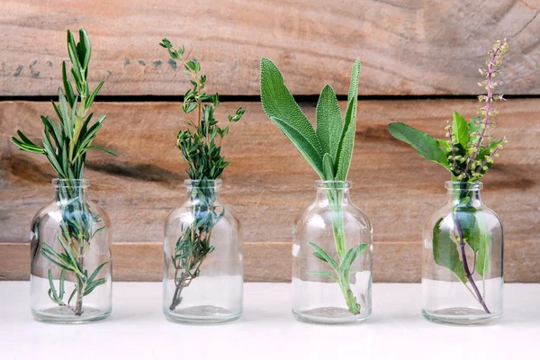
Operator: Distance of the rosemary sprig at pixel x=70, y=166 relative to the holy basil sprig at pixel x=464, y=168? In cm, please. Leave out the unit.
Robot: 21.2
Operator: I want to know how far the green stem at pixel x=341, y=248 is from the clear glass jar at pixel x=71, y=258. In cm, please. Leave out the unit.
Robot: 14.3
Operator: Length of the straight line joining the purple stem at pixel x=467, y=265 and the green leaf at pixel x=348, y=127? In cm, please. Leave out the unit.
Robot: 9.8
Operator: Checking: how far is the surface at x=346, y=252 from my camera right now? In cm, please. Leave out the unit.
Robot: 52.0
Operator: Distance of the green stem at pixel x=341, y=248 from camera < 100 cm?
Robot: Yes
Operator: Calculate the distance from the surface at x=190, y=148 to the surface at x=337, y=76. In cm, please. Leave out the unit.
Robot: 17.0
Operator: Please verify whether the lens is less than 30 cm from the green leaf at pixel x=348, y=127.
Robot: No
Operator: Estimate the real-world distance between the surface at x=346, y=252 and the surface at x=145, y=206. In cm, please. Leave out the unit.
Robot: 18.9
